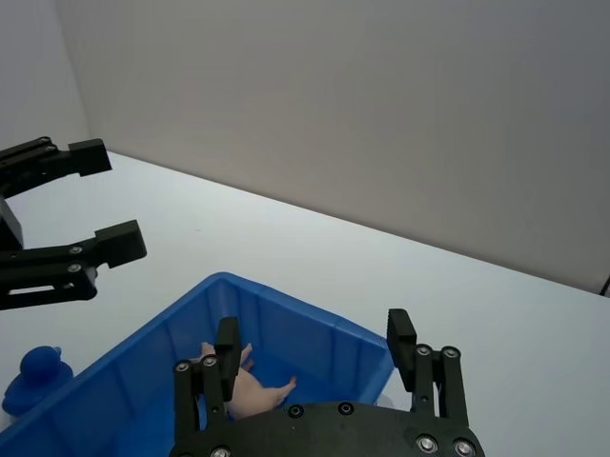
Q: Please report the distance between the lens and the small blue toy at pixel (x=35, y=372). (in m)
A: 0.292
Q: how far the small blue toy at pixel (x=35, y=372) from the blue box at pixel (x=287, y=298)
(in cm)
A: 20.6
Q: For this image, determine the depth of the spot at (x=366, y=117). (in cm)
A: 49.0
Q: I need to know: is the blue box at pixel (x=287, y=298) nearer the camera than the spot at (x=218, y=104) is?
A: Yes.
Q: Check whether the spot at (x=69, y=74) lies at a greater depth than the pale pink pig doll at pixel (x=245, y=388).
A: Yes.
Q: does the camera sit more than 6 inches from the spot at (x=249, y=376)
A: Yes.
